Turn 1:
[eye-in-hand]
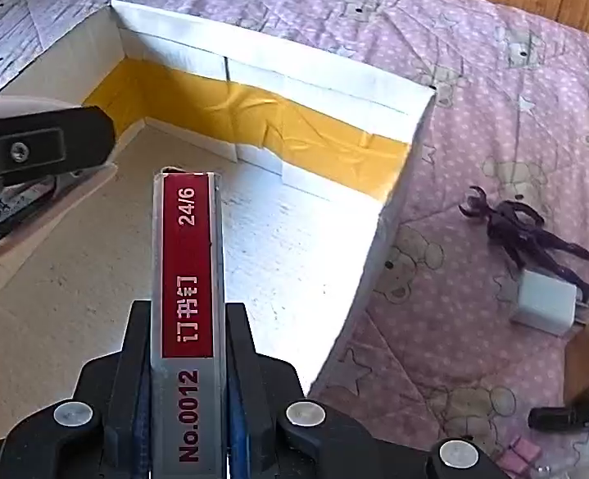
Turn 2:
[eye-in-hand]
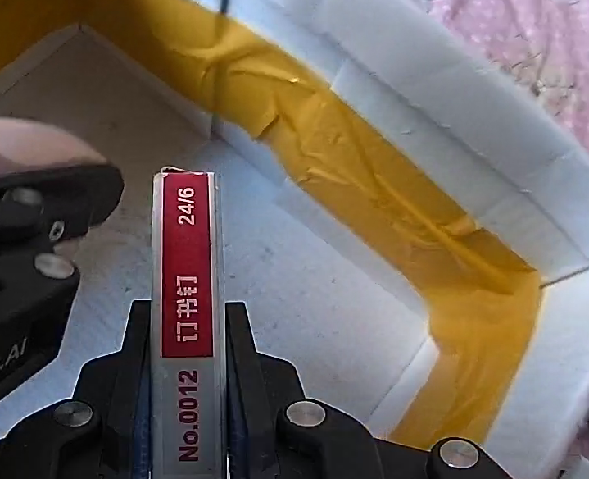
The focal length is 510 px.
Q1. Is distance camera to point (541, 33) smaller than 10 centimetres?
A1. no

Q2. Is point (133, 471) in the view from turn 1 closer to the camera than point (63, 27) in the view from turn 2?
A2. yes

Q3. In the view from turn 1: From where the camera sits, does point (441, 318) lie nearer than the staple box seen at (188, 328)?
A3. no

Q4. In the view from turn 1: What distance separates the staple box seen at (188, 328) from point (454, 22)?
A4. 49.4 centimetres

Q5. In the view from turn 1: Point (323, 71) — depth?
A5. 26.7 centimetres

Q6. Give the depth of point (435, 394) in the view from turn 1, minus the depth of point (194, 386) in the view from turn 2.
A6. 19.7 centimetres

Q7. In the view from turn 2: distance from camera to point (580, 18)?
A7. 29.8 centimetres

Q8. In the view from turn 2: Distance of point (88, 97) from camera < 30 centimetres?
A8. yes

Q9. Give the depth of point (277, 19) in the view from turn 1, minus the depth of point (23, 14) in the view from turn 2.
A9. 30.2 centimetres

